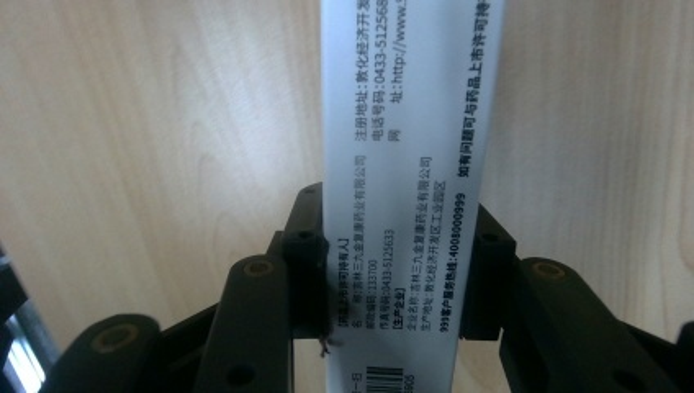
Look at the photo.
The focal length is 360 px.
the printed carton @ x=405, y=164 distance from lens:
6.7 cm.
